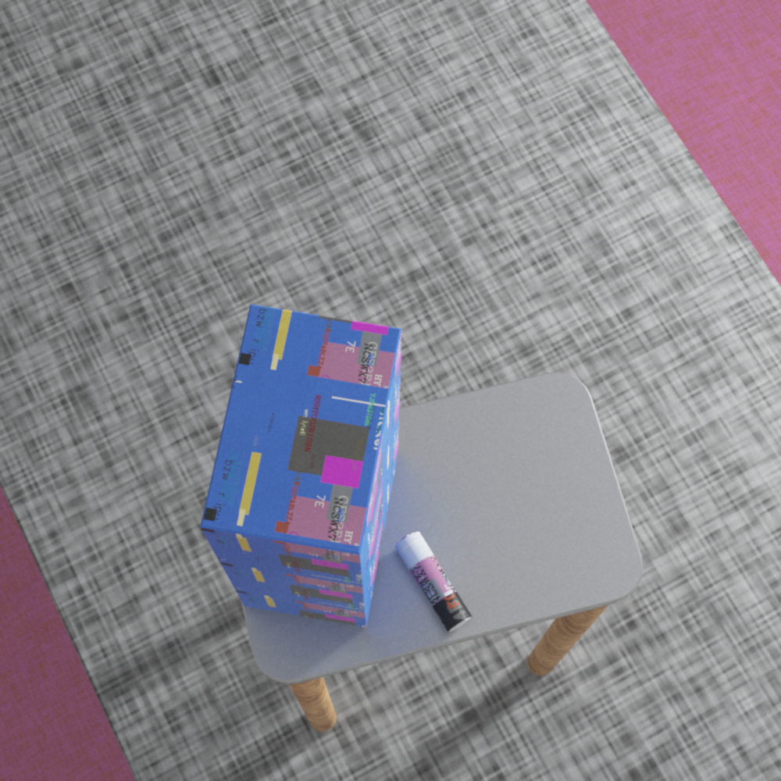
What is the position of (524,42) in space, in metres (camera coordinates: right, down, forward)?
(0.112, -0.292, 1.144)

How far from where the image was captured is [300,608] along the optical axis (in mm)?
652

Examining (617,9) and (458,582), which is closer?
(458,582)

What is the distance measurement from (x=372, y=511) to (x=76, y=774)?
4.198ft

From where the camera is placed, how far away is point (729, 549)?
100.4 cm

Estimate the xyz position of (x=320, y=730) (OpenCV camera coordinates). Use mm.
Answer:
(-49, 238, 955)

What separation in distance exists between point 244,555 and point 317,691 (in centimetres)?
22.7

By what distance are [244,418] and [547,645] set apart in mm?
404

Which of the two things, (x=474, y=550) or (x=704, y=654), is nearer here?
(x=474, y=550)

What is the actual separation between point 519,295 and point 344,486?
573mm

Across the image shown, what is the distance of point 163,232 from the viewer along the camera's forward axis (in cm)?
108.6

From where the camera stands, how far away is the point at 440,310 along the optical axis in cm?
106.5

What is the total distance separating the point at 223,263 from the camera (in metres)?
1.078

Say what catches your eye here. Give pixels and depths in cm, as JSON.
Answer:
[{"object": "battery", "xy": [433, 581], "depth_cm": 66.7}]

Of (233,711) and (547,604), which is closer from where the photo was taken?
(547,604)

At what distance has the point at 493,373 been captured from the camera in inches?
41.27

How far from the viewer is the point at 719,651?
980 millimetres

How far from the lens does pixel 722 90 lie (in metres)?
2.009
